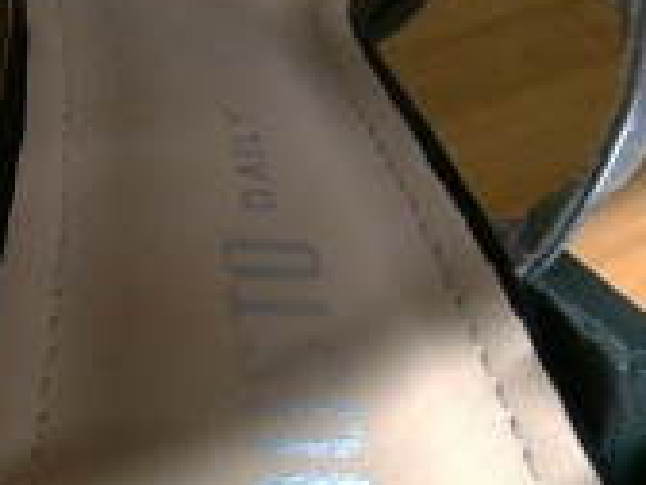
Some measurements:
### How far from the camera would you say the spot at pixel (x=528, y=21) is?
about 20.0 cm

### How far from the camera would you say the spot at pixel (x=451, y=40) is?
about 19.0 cm

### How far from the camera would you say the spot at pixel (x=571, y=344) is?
about 8.8 cm

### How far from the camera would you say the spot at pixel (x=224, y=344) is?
about 7.4 cm

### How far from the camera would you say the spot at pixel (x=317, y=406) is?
about 7.2 cm

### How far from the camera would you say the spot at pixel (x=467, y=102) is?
about 18.1 cm

